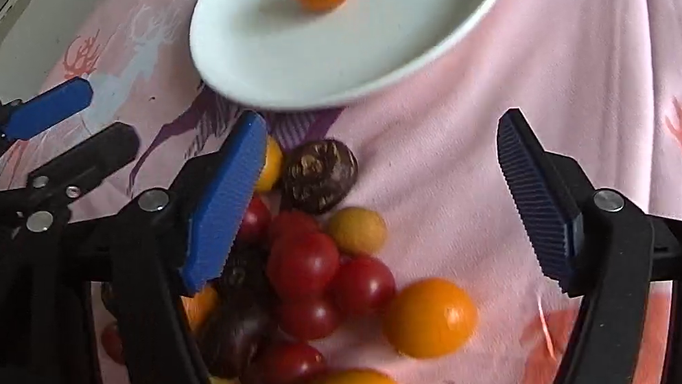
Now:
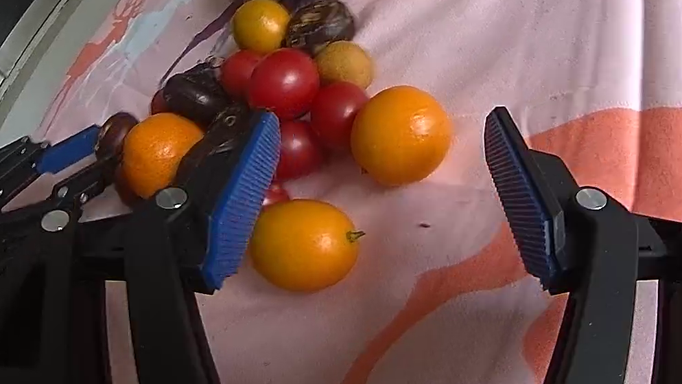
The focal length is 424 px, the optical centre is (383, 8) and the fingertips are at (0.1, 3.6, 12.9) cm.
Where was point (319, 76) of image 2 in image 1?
[338, 251]
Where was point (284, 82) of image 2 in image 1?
[309, 267]
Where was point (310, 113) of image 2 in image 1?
[333, 287]
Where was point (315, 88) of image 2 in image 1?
[337, 266]
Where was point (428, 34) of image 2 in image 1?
[439, 190]
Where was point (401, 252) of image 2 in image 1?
out of view
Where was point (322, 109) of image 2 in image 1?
[345, 284]
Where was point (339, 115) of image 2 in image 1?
[363, 290]
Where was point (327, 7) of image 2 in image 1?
[330, 154]
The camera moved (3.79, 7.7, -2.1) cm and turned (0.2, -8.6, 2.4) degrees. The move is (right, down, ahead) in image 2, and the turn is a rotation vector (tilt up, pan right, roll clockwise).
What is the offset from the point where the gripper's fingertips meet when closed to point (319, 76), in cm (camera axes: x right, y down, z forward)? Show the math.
In image 1: (338, 251)
Lens distortion: too large to triangulate
Depth ~ 18.9 cm
Right of the camera = (x - centre x) * depth / focal length = (319 - 383) * 18.9 / 424 = -2.9 cm
Down from the camera = (y - centre y) * depth / focal length = (76 - 8) * 18.9 / 424 = 3.0 cm
Offset = (right, down, depth) - fingertips = (-2.9, 3.0, 18.9) - (0.1, 3.6, 12.9) = (-3.0, -0.6, 6.0) cm
Would the fingertips close on that exact spot? no
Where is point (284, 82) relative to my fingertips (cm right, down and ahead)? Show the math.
In image 1: (309, 267)
Lens distortion: too large to triangulate
Depth ~ 16.8 cm
Right of the camera ~ -4.1 cm
Down from the camera ~ 3.0 cm
Offset = (right, down, depth) - fingertips = (-4.1, 3.0, 16.8) - (0.1, 3.6, 12.9) = (-4.2, -0.6, 3.9) cm
Would the fingertips close on that exact spot? no
